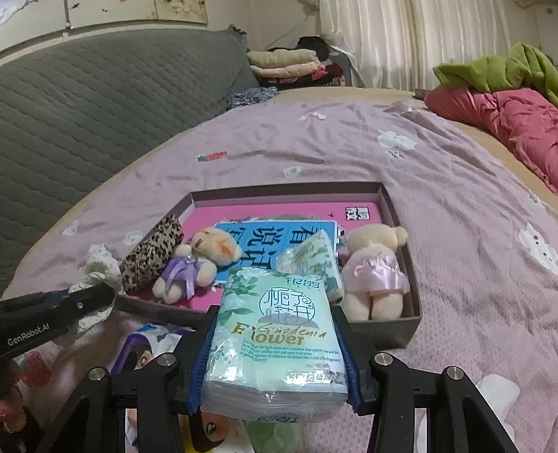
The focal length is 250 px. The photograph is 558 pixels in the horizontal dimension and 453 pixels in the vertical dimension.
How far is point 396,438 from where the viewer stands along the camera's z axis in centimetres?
3.8

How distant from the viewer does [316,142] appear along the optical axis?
0.539 meters

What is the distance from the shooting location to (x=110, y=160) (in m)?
0.645

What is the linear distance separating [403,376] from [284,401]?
0.131ft

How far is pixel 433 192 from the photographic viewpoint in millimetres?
321

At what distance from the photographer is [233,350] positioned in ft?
0.250

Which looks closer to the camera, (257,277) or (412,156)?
(257,277)

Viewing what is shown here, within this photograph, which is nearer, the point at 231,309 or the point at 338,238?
the point at 231,309

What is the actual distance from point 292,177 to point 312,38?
8.491ft

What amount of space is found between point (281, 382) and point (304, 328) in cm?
2.5

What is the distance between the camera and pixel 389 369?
65mm

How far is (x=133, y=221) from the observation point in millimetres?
388

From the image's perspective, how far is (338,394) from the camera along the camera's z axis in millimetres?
67

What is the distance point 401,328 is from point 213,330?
0.424 ft

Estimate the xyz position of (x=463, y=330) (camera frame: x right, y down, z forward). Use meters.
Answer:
(0.163, 0.087, 0.159)

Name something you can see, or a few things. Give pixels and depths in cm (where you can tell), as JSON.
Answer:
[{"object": "green tissue pack", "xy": [278, 333], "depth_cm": 8.5}, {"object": "grey quilted headboard", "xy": [60, 124]}, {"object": "box", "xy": [387, 196], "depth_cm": 29.3}, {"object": "pink book", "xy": [282, 213], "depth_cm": 34.8}, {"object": "leopard-print pouch", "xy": [153, 249], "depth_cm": 22.2}]

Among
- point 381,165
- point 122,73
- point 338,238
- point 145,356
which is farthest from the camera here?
point 122,73

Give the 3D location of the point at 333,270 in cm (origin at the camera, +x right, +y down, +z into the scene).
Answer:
(4.1, 3.2, 18.0)
